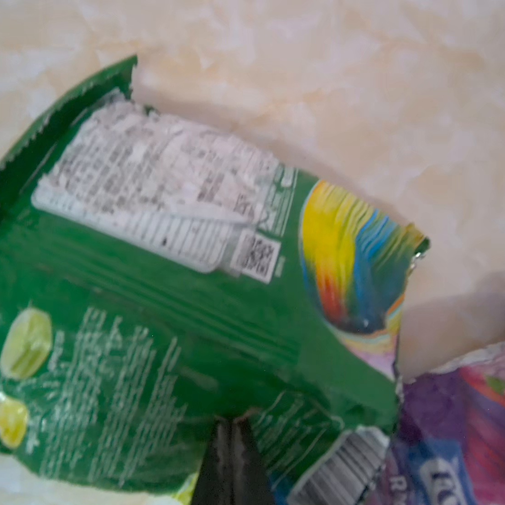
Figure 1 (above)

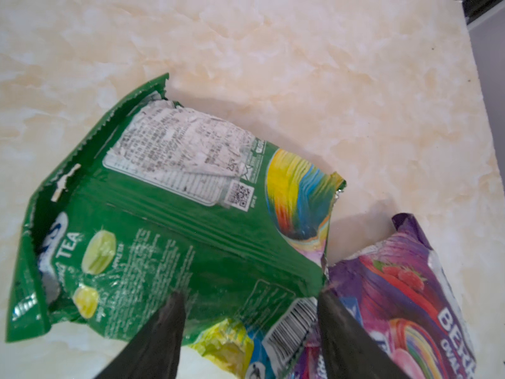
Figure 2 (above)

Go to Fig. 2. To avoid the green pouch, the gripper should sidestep right.
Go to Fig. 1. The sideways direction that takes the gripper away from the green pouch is right.
